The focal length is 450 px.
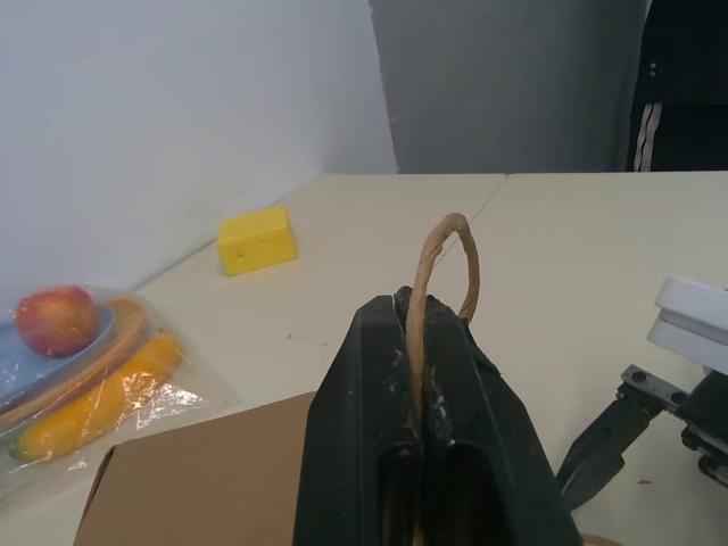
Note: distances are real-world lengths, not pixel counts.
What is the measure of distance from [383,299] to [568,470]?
172 millimetres

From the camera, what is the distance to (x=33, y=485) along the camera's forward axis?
34.9 centimetres

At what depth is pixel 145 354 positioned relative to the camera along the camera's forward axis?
16.58 inches

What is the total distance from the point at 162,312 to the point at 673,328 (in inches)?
21.26

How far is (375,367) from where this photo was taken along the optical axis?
64 millimetres

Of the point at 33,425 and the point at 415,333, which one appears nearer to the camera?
the point at 415,333

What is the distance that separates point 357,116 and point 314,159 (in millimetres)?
170

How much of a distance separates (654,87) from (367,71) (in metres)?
0.574

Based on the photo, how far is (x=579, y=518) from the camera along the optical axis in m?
0.242

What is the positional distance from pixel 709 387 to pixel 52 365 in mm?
463

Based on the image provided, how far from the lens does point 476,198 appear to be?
0.653 meters

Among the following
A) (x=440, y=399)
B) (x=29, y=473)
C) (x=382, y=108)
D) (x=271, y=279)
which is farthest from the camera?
(x=382, y=108)

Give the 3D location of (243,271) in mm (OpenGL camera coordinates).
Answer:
(-162, 4, -609)

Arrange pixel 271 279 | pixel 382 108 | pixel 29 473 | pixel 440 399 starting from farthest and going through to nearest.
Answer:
pixel 382 108, pixel 271 279, pixel 29 473, pixel 440 399

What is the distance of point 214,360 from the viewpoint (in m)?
0.446

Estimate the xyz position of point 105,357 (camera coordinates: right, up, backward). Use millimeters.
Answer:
(-233, -75, -403)

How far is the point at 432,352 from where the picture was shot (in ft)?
0.221

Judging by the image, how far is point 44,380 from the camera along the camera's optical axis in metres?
0.372

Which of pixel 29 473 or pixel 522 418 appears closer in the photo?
pixel 522 418

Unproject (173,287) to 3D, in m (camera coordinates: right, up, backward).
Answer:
(-0.262, -0.017, -0.620)

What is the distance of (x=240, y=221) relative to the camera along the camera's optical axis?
651mm

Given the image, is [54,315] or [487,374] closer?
[487,374]

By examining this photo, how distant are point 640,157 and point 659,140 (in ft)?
0.147
